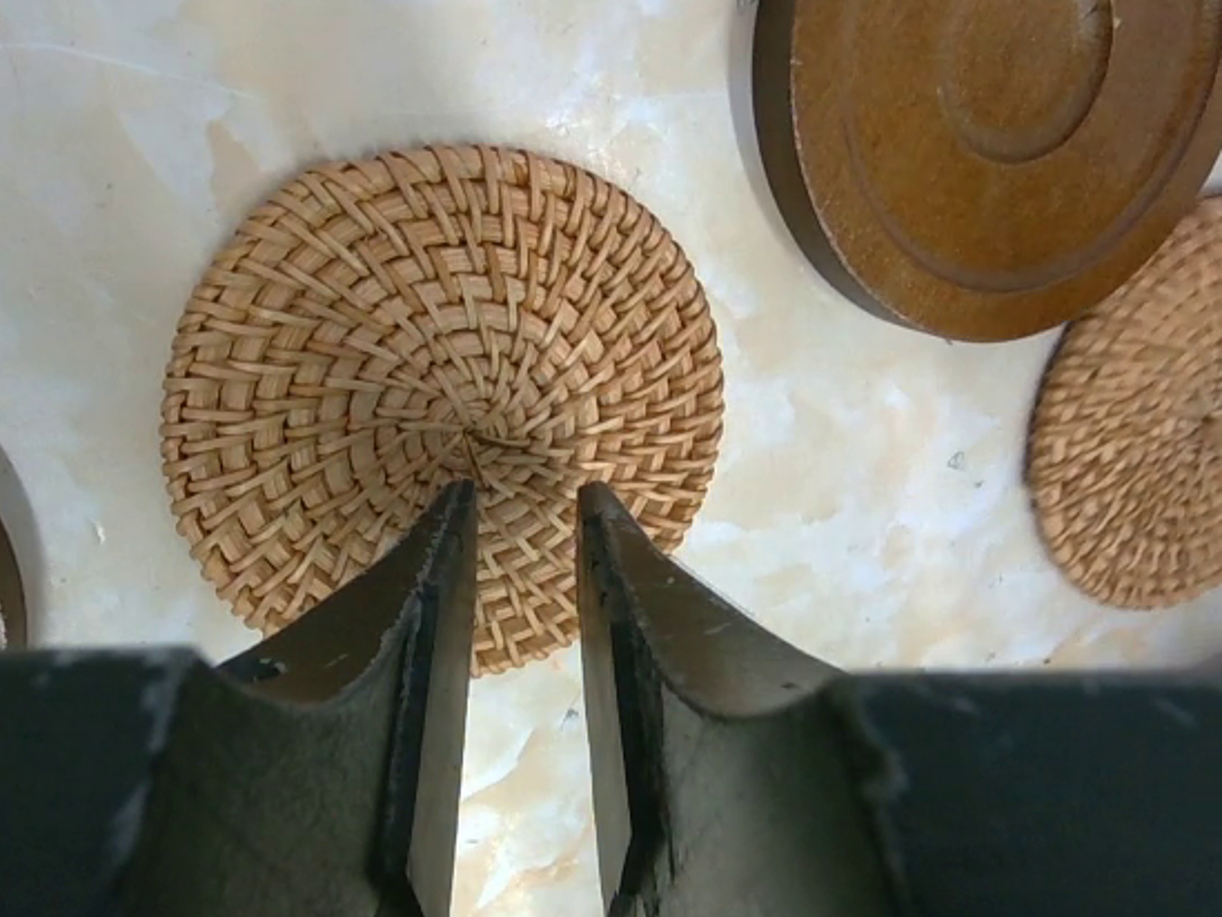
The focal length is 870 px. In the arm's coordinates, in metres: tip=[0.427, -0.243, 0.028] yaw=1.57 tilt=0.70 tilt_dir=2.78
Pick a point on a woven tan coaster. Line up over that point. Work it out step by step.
Woven tan coaster: at (437, 314)
Where the gripper would land: (516, 492)
Gap right in the picture ≈ -0.013 m
Gap up in the picture ≈ 0.033 m
Picture right, in the arm's axes = (cos(yaw), sin(yaw)) = (cos(1.57), sin(1.57)) = (0.001, 1.000)
Picture up, in the arm's axes = (-sin(yaw), cos(yaw)) = (-1.000, 0.001)
Move = gap right × picture right + gap up × picture up = -0.013 × (0.001, 1.000) + 0.033 × (-1.000, 0.001) = (-0.033, -0.013) m
Goal = tip + move = (0.427, -0.243) + (-0.033, -0.013) = (0.394, -0.256) m
Distance to move = √((-0.033)² + (-0.013)²) = 0.035 m
Already lined up (within 0.02 m)? 0.035 ≥ 0.02, so no
